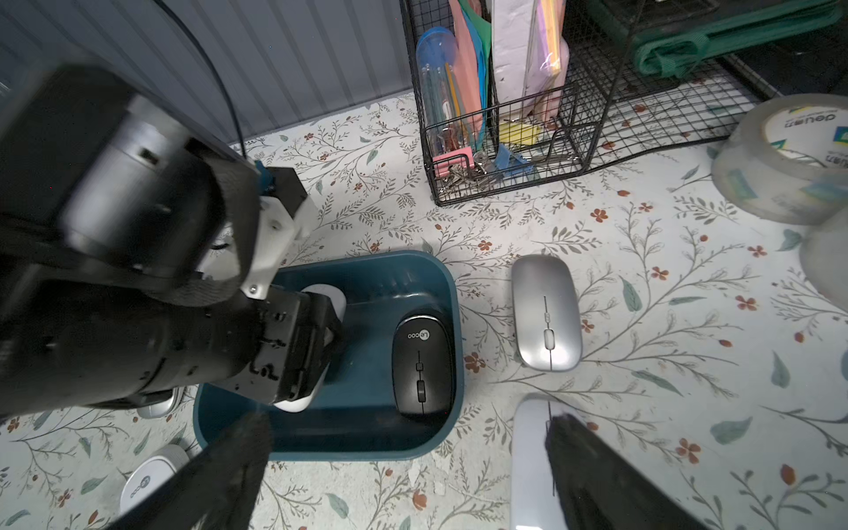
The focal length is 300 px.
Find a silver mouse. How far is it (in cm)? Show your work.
Position in the image: (546, 308)
Edges: (542, 255), (551, 370)
Size in the image = √((551 − 542)² + (370 − 255)²) = 115 px
True size ≈ 10.5 cm
Depth = focal length × true size ÷ size in the image = 300 × 10.5 ÷ 115 = 27.4 cm
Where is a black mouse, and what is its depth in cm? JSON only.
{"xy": [422, 352], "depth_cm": 27.3}
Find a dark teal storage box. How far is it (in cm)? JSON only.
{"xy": [351, 425], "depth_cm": 28.6}
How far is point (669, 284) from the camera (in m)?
0.280
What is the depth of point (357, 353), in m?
0.322
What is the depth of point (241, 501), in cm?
8.2
